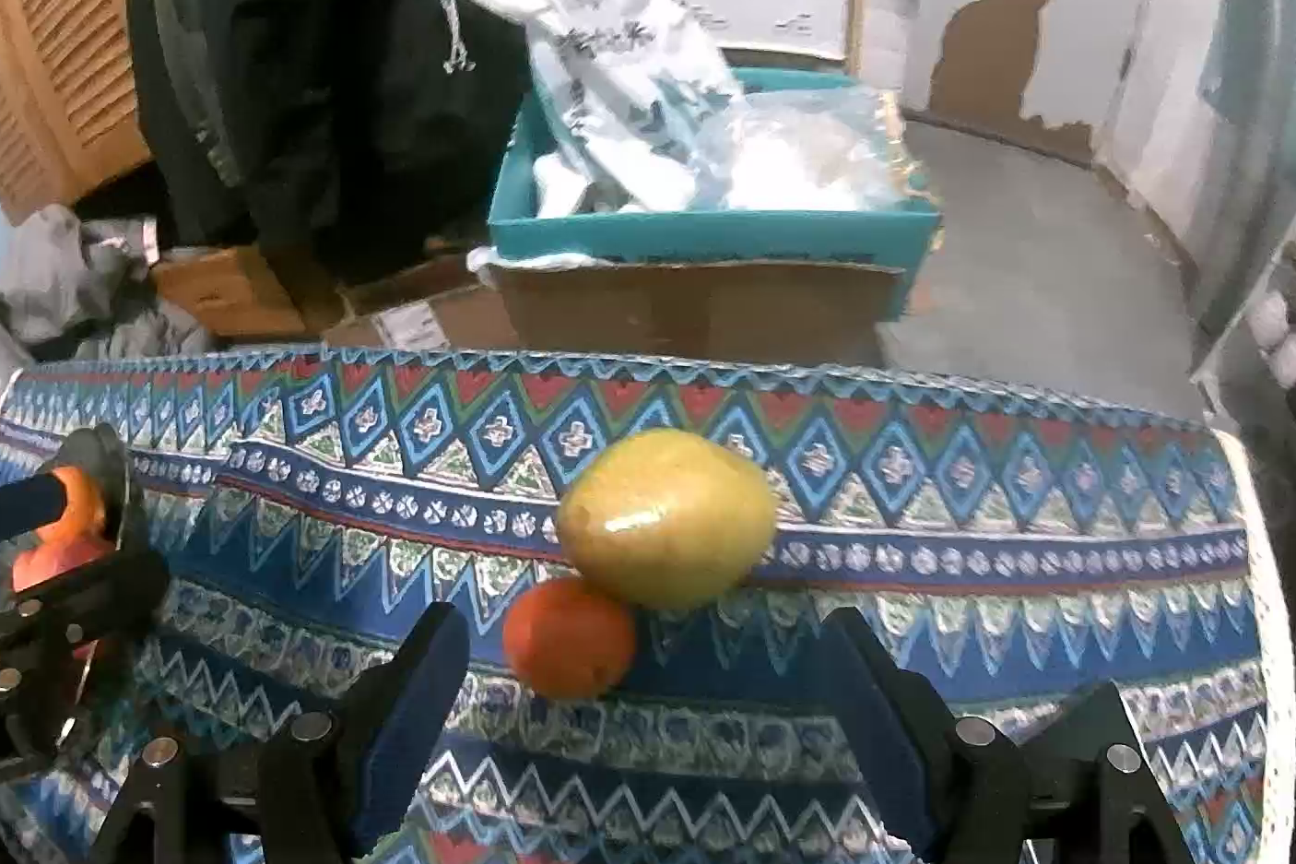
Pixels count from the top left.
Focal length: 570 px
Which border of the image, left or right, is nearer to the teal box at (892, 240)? right
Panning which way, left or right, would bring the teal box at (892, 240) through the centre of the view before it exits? right
